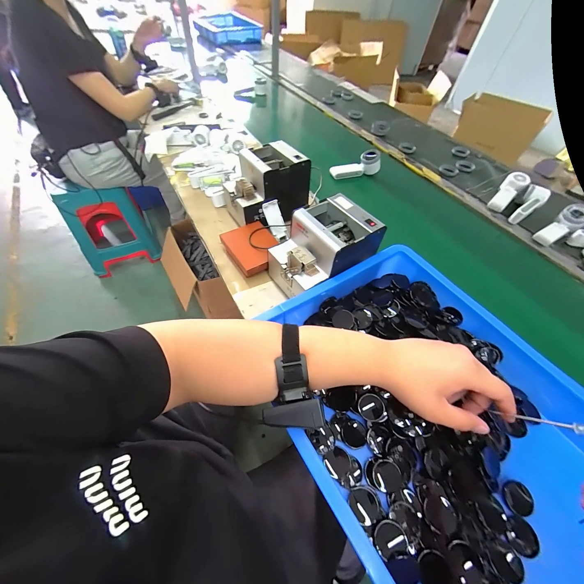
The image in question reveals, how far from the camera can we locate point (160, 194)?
1426 mm

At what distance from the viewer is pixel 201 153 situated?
77.8 cm

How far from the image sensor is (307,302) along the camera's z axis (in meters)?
0.432

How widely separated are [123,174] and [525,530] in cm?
160.7

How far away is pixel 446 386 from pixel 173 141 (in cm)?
102.2

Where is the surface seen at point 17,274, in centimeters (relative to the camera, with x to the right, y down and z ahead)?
(-156.8, -9.7, 143.4)

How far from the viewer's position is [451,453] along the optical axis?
356 mm

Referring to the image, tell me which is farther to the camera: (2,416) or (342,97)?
(342,97)

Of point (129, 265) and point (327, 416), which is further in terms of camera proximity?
point (129, 265)

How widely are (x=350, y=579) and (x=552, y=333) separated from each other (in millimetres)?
919

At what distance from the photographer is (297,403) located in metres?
0.291

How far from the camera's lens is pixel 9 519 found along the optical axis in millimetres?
158

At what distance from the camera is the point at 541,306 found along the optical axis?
0.694m

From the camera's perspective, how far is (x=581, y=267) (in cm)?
63.2

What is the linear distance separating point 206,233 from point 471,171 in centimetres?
92.5

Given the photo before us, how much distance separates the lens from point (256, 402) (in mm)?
306

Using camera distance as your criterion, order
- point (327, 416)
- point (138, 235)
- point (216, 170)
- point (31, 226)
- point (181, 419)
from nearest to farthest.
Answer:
point (327, 416), point (181, 419), point (216, 170), point (138, 235), point (31, 226)

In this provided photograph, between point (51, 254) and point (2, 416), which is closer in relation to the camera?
point (2, 416)

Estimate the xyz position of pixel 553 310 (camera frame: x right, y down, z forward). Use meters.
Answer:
(0.705, 0.050, 0.677)

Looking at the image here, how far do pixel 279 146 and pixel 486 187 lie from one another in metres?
0.693

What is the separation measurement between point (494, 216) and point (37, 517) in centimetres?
104.3

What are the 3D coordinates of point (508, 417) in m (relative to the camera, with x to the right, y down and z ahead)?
(0.238, 0.138, 0.277)

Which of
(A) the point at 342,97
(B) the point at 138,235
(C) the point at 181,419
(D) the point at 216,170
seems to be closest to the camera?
(C) the point at 181,419
